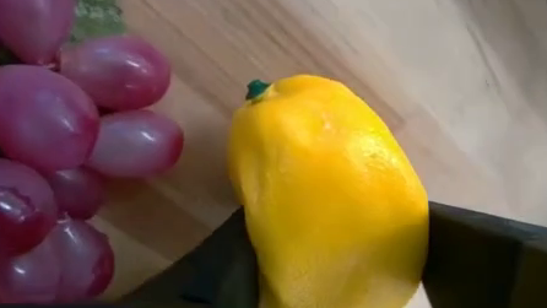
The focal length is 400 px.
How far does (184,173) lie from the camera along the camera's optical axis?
4.61 inches

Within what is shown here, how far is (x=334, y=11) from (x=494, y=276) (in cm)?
8.1

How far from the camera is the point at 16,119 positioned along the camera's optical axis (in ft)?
0.22

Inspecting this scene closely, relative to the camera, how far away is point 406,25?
0.387 feet

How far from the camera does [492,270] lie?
6.4 cm

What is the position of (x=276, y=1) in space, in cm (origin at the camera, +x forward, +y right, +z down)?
(10.9, 0.1, -4.2)

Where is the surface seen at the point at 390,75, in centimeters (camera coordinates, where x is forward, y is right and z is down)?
(12.2, 3.7, -2.4)

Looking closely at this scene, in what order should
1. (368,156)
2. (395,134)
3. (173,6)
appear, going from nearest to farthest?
(368,156) → (173,6) → (395,134)

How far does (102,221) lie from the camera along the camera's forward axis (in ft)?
0.38

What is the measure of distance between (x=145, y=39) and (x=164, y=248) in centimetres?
6.1

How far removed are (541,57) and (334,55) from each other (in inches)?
3.02

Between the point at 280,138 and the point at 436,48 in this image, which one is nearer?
the point at 280,138

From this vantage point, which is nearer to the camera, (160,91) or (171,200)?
(160,91)

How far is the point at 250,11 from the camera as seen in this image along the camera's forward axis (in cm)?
10.8

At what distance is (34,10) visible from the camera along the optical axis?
77 mm

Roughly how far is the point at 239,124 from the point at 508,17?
0.10 meters

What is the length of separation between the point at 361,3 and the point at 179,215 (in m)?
0.08

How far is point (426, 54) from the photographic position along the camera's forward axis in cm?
12.2

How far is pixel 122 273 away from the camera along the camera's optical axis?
0.12 meters

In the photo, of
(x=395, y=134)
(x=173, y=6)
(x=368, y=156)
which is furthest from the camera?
(x=395, y=134)

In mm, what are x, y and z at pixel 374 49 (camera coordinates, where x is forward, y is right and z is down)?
(118, 31, -31)

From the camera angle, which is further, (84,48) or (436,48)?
(436,48)

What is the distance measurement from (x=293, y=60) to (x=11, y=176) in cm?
7.5
